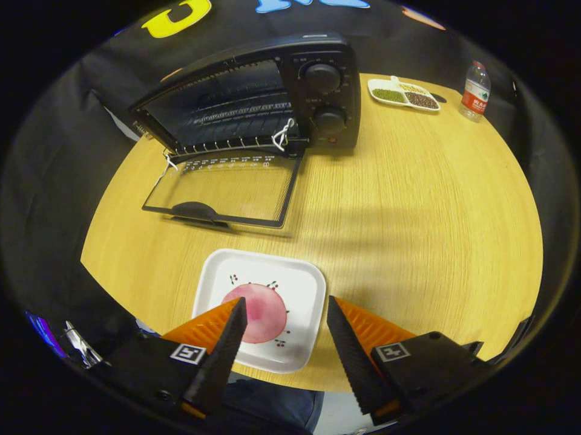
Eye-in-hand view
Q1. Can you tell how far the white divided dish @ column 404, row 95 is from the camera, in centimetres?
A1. The white divided dish @ column 404, row 95 sits about 27.5 centimetres away.

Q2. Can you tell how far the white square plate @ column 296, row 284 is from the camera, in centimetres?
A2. The white square plate @ column 296, row 284 sits about 19.9 centimetres away.

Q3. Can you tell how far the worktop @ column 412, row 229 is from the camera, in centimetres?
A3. The worktop @ column 412, row 229 sits about 19.3 centimetres away.

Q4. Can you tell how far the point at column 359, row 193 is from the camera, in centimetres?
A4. The point at column 359, row 193 sits about 22.5 centimetres away.

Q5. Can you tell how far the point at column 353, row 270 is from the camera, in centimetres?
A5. The point at column 353, row 270 sits about 19.2 centimetres away.

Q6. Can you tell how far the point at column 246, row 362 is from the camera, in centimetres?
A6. The point at column 246, row 362 sits about 15.9 centimetres away.

